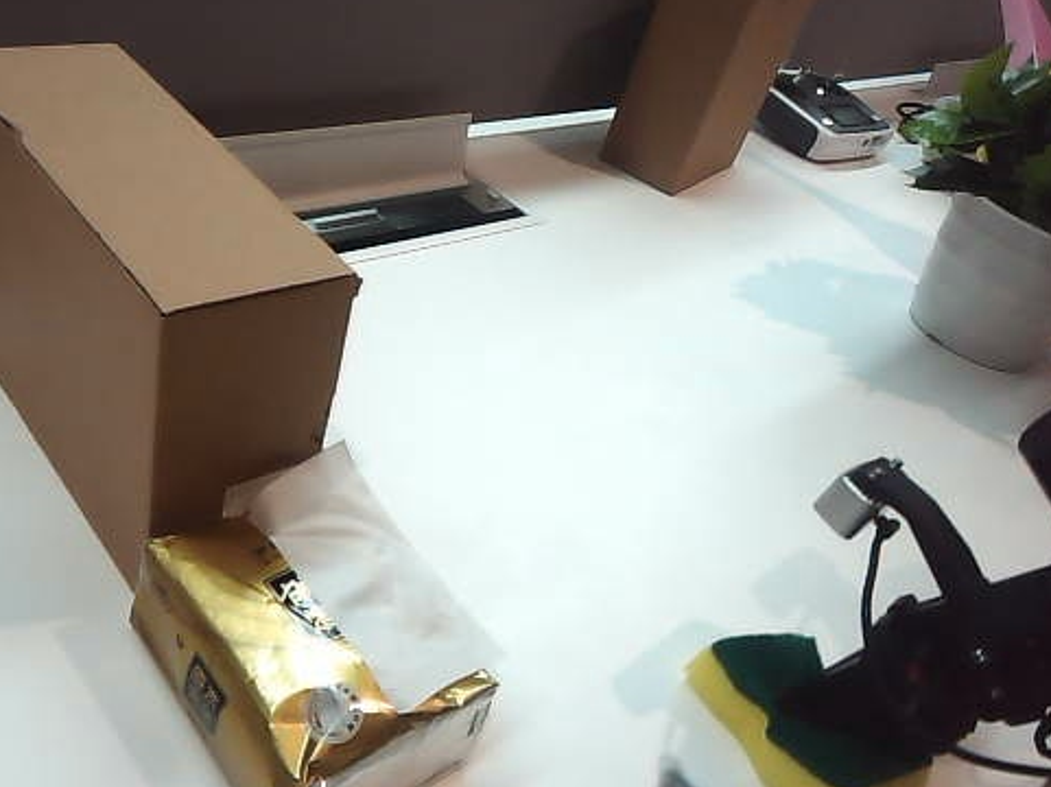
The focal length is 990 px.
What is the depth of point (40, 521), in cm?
49.8
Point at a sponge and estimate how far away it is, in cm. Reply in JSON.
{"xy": [787, 748], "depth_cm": 47.3}
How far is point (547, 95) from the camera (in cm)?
103.8
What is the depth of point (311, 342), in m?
0.422
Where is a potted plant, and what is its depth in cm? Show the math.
Pixel: (1006, 210)
Endpoints: (989, 55), (989, 366)
Span in pixels = 366 - 55 = 311 px
Physical span ≈ 26.2 cm
Depth = focal length × physical span / span in pixels = 990 × 26.2 / 311 = 83.4 cm
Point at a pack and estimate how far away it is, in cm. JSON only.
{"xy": [317, 694], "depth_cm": 38.2}
